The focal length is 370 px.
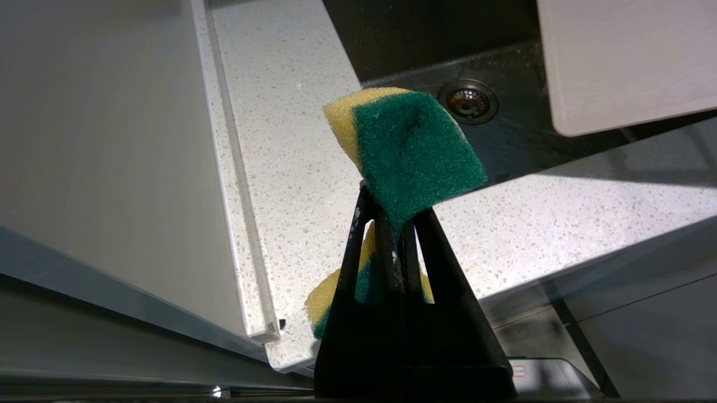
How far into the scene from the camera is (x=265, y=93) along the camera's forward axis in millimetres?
359

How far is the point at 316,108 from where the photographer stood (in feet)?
1.147

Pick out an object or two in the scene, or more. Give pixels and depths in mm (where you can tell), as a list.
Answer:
- bench (291,184): 303 mm
- green-and-yellow sponge (415,151)

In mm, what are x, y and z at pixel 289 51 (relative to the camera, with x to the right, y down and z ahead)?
(-77, -170, 398)

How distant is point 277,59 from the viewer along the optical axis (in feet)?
1.277

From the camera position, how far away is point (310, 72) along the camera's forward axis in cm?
37.9

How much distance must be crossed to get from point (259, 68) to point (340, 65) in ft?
0.279

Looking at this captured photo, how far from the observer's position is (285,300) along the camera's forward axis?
255 mm

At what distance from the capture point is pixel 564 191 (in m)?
0.316

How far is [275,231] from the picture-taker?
281 mm

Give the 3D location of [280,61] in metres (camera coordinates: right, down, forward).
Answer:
(-0.084, -0.155, 0.387)

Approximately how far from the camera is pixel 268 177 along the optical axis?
12.04 inches

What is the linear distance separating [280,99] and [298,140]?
5.7cm
